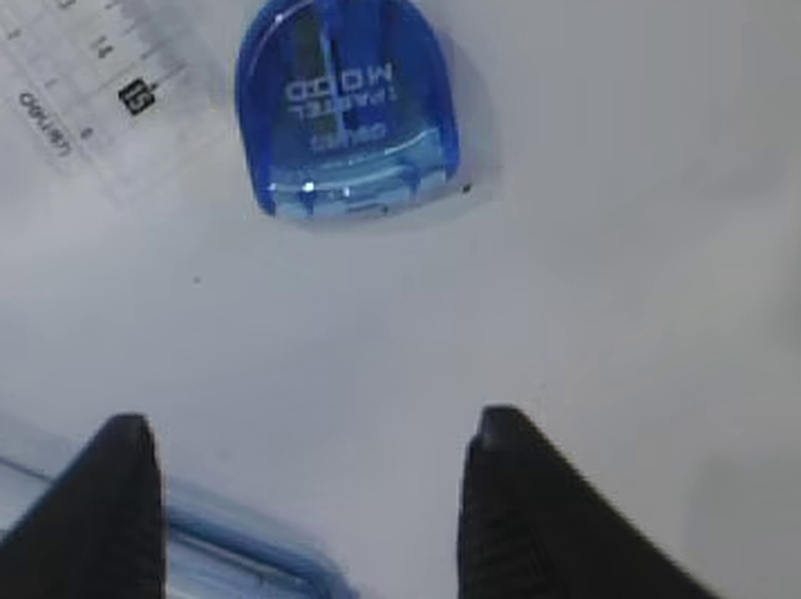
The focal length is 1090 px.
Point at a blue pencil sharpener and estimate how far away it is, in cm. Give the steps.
Position in the image: (345, 92)
Opposite edges: (240, 112), (448, 78)
Apparent size = √((448 − 240)² + (112 − 78)²) = 211 px
True size ≈ 3.5 cm
Depth = focal length × true size ÷ apparent size = 1090 × 3.5 ÷ 211 = 18.1 cm
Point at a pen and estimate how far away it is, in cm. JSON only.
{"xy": [236, 580], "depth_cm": 20.6}
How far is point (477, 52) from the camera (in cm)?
19.9
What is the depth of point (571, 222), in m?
0.20
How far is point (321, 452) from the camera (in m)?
0.21
